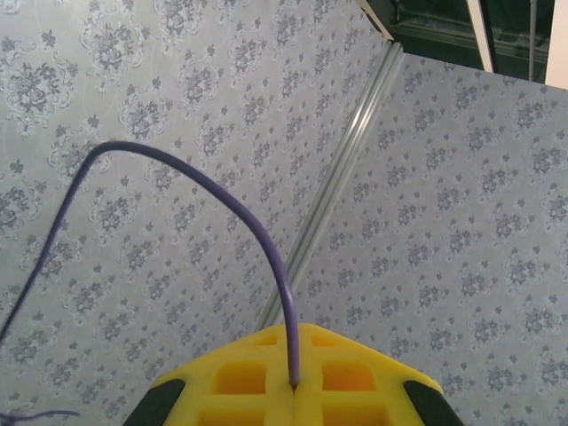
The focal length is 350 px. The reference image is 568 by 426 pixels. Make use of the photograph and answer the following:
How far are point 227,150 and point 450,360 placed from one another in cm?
58.5

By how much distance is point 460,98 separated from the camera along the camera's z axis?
688mm

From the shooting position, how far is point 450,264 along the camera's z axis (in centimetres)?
68.9

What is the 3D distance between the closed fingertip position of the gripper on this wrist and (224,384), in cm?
2.6

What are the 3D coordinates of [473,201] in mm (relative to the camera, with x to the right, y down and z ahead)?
(358, -24, 670)

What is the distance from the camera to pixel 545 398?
59.7 cm

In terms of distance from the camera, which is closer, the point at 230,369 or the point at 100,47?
the point at 230,369

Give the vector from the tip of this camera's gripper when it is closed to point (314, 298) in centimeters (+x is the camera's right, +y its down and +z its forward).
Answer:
(6.3, 17.3, 76.1)

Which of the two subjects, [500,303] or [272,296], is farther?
[272,296]

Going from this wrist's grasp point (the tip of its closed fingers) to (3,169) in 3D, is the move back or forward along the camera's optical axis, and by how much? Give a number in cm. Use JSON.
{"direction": "forward", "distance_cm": 24.8}

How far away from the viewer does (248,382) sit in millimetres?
73

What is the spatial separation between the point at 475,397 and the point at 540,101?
1.833 ft

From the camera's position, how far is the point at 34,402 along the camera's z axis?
492 mm

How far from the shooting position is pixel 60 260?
42.7 cm

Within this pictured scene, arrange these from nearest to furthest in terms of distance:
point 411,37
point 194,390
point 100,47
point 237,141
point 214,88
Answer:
point 194,390 < point 100,47 < point 214,88 < point 237,141 < point 411,37

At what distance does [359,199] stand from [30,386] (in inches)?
26.37

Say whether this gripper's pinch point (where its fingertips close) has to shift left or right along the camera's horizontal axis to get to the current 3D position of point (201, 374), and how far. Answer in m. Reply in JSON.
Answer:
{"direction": "left", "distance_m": 0.018}

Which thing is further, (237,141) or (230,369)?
(237,141)

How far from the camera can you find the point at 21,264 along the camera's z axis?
0.393 meters

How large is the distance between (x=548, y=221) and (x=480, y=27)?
6.878 ft

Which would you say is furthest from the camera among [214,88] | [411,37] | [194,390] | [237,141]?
[411,37]

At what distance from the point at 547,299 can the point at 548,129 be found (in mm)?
299

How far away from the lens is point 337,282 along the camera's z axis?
82.2 cm

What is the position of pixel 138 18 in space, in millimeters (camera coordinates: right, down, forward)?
(-161, -210, 370)

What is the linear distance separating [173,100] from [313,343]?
0.432 meters

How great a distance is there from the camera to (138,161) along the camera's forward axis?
1.462 feet

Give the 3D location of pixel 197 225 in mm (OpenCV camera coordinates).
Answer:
(-151, 20, 579)
